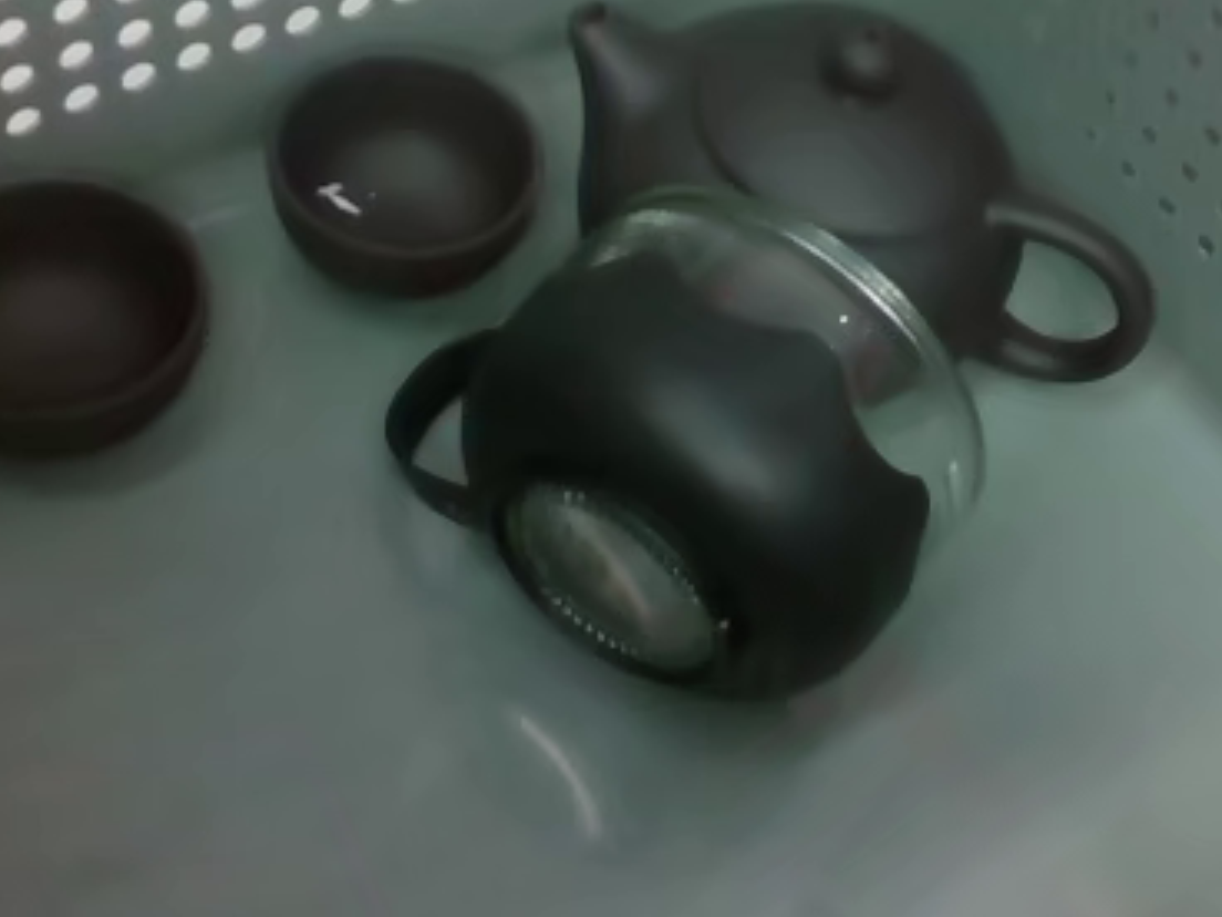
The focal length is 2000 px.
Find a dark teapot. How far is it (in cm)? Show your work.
Pixel: (831, 114)
Edges: (583, 70), (1133, 257)
Apparent size = √((1133 - 583)² + (257 - 70)²) = 581 px
Real size ≈ 10.2 cm
Distance = focal length × real size / apparent size = 2000 × 10.2 / 581 = 35.1 cm
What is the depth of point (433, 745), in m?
0.313
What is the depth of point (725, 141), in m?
0.334
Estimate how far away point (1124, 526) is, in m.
0.364
